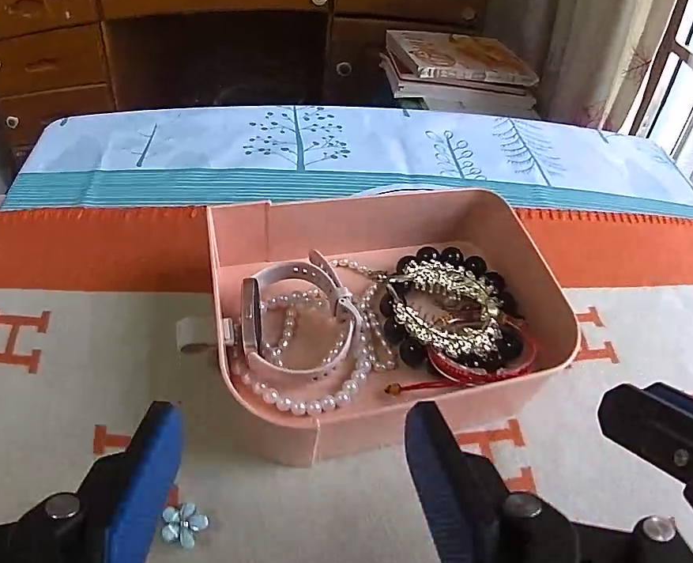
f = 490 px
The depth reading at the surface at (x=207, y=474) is 20.8 centimetres.
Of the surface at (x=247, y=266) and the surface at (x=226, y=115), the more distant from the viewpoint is the surface at (x=226, y=115).
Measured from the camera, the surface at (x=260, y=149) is 37.3 centimetres away.
